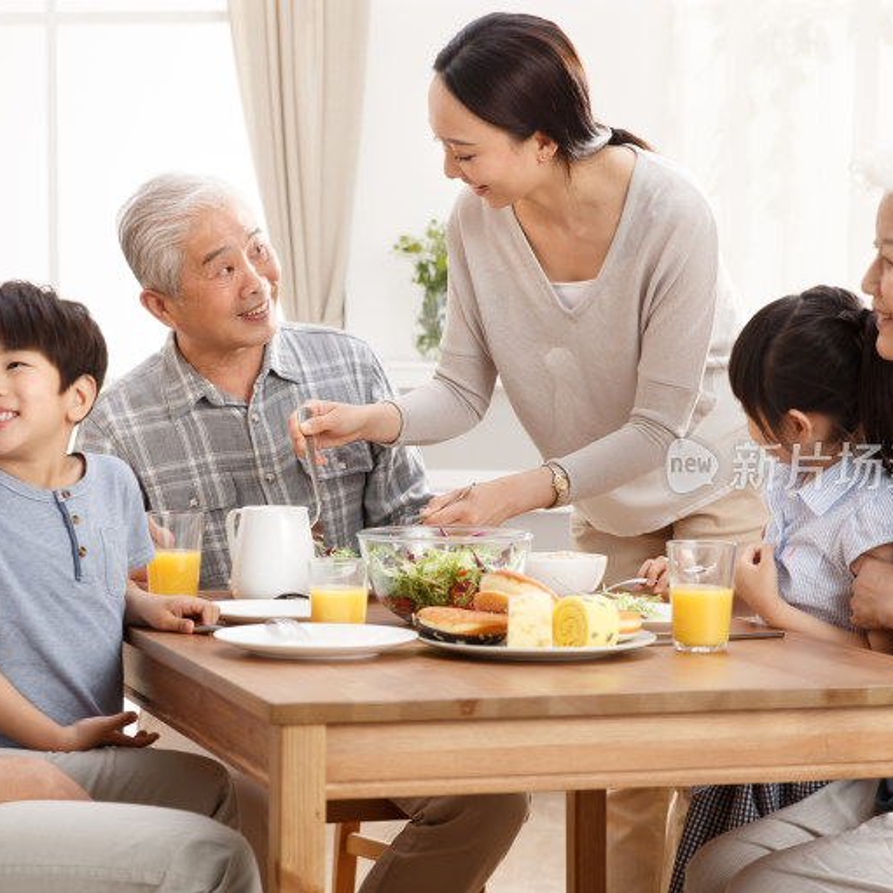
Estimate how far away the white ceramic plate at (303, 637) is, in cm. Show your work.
Endpoints: (213, 635), (414, 641)
Actual size ~ 25.2 cm
Size in pixels = sqrt((414 - 213)**2 + (641 - 635)**2) = 201 px
Focal length ~ 3250 px
Depth = focal length * actual size / size in pixels = 3250 * 25.2 / 201 = 407.5 cm
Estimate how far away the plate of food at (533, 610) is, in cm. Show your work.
Endpoints: (412, 618), (654, 636)
Actual size ~ 30.0 cm
Size in pixels = sqrt((654 - 412)**2 + (636 - 618)**2) = 243 px
Depth = focal length * actual size / size in pixels = 3250 * 30.0 / 243 = 401.2 cm
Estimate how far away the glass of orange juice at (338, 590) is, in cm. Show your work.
Endpoints: (338, 557), (338, 623)
Actual size ~ 8.5 cm
Size in pixels = 623 - 557 = 66 px
Depth = focal length * actual size / size in pixels = 3250 * 8.5 / 66 = 418.6 cm
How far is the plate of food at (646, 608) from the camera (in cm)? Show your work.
Endpoints: (614, 598), (671, 606)
Actual size ~ 7.6 cm
Size in pixels = sqrt((671 - 614)**2 + (606 - 598)**2) = 58 px
Depth = focal length * actual size / size in pixels = 3250 * 7.6 / 58 = 425.9 cm
